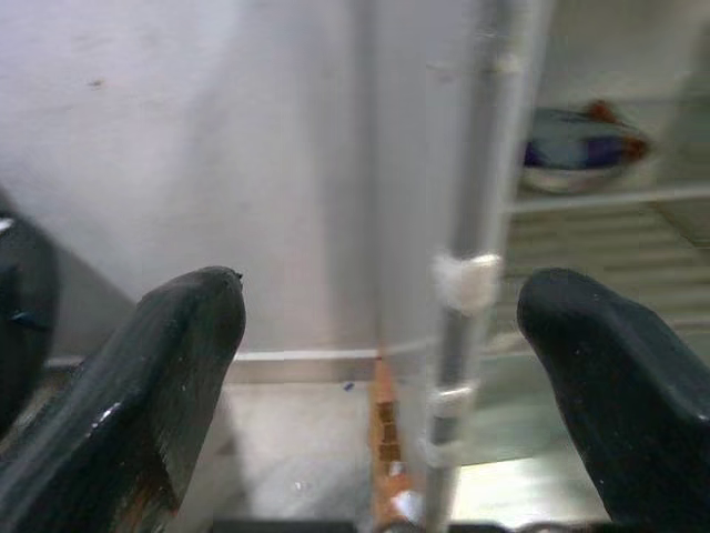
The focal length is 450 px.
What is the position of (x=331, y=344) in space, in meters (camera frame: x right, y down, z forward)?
(-0.055, 0.158, 0.908)

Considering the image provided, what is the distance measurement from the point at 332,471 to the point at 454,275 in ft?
2.211

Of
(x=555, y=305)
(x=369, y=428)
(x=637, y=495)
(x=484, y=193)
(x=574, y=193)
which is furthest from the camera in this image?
(x=369, y=428)

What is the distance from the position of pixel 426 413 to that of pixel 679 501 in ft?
1.062

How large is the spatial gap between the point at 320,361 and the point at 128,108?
0.565 metres

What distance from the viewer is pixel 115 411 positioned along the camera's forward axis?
2.19 inches

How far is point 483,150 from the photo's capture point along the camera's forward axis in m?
0.211

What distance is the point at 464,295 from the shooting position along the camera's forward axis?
0.267 m

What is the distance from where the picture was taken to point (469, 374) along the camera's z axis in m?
0.317

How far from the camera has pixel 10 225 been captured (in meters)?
0.642

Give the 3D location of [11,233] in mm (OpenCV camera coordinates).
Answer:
(-487, -46, 624)

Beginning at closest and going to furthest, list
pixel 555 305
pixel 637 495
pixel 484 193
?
pixel 637 495 → pixel 555 305 → pixel 484 193

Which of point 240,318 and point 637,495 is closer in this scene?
point 637,495

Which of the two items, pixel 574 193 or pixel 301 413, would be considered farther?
pixel 301 413

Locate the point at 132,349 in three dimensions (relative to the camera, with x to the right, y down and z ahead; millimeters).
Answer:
(-32, 12, 63)

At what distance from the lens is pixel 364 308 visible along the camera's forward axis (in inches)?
33.70

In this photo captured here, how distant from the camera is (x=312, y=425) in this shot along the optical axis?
2.880ft

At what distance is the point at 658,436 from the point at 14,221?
0.822 m

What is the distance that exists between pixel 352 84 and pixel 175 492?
1.977ft

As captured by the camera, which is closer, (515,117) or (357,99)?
(515,117)

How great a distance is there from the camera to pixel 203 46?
0.571 metres

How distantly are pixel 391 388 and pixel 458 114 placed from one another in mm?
577

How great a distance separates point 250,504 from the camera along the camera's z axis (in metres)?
0.781
